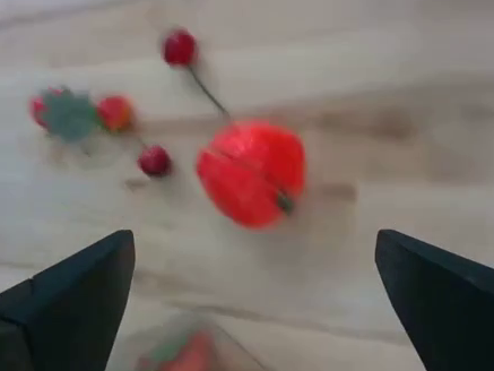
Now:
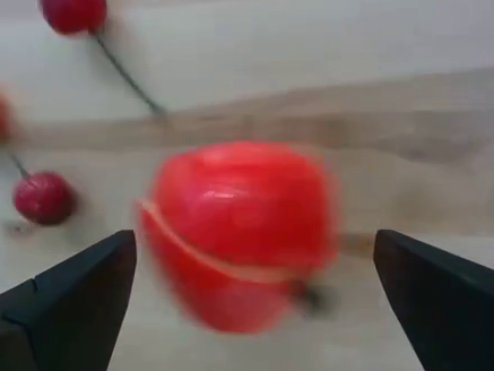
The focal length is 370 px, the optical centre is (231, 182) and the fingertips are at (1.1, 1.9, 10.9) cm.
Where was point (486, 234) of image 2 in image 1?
[423, 184]
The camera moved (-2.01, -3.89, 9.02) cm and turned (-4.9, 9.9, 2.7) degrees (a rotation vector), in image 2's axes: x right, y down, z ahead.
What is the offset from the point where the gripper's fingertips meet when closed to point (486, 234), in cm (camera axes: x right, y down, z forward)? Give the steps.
In image 1: (423, 184)
Lens distortion: small
Without the rotation = (423, 184) rotated by (4.9, -9.9, -2.7) degrees = (348, 146)
Disparity in x = 348 − 486 = -138 px
Pixels from centre = 348 − 231 = 117 px
Depth = (focal length × move right − pixels from centre × move ahead) ÷ disparity = (370 × (-2.01) − 117 × 9.02) ÷ (-138) = (-743.7 − 1055.34) ÷ (-138) = -1799.04 ÷ (-138) = 13.0 cm
Right of the camera ≈ 9.1 cm
Down from the camera ≈ 1.9 cm
Offset = (right, down, depth) − fingertips = (9.1, 1.9, 13.0) − (1.1, 1.9, 10.9) = (8.0, 0.0, 2.1) cm
Would the fingertips close on that exact spot? no
